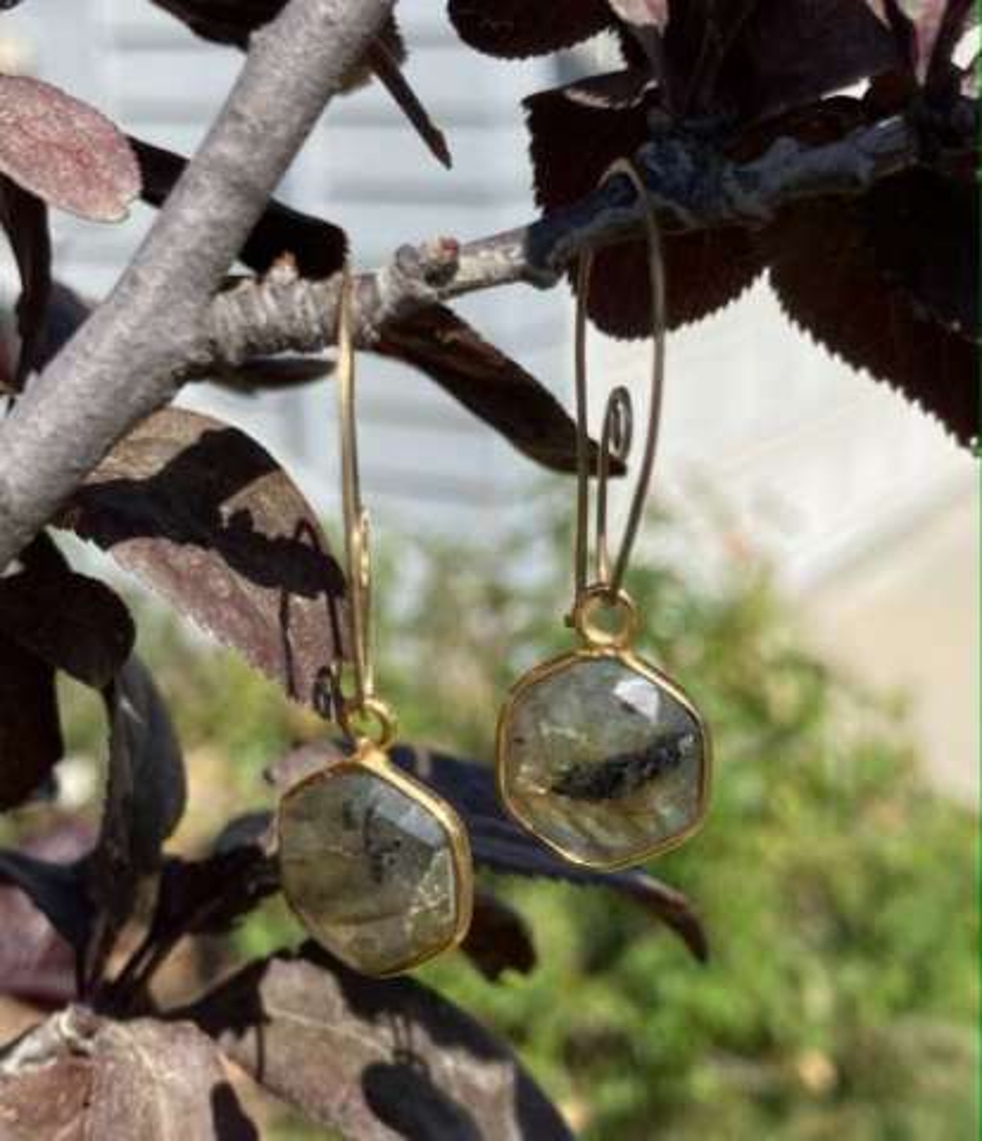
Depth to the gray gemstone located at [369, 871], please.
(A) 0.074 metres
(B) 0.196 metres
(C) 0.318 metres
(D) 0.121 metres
(B)
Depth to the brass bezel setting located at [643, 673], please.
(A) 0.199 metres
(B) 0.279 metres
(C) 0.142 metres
(A)
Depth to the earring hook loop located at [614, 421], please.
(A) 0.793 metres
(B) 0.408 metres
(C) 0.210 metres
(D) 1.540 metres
(C)
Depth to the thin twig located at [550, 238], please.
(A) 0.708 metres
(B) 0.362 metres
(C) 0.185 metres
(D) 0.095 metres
(C)
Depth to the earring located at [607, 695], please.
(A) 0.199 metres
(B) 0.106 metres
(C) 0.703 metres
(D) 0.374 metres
(A)
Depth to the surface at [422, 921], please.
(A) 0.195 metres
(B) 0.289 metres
(A)
